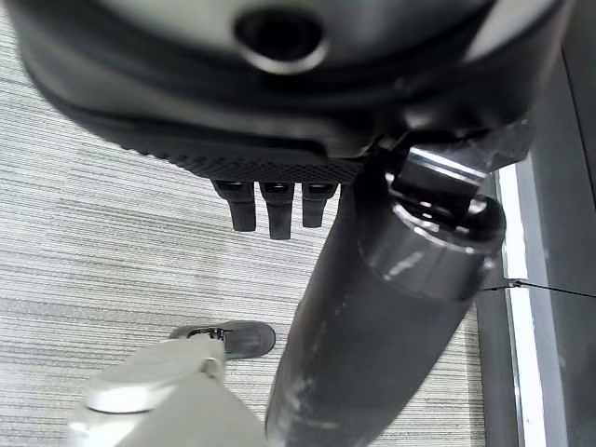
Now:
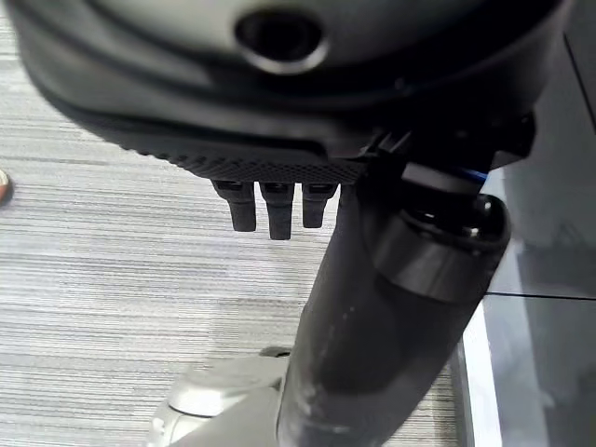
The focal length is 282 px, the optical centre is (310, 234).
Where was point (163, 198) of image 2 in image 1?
hidden
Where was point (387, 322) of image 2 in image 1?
on the gripper
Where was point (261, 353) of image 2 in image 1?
hidden
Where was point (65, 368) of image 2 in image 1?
[153, 326]
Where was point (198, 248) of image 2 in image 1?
hidden
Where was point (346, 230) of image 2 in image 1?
on the gripper
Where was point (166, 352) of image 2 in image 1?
[252, 315]
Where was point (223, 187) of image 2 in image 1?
on the gripper
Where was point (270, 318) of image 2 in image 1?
hidden
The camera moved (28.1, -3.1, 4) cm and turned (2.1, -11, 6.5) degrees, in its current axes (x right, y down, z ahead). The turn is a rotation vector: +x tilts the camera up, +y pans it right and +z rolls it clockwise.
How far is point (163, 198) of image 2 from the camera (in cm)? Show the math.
In image 1: hidden, so can't triangulate
Depth ≈ 60.6 cm
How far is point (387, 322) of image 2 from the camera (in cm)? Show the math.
In image 1: it moves with the camera, so can't triangulate
Depth ≈ 6.6 cm
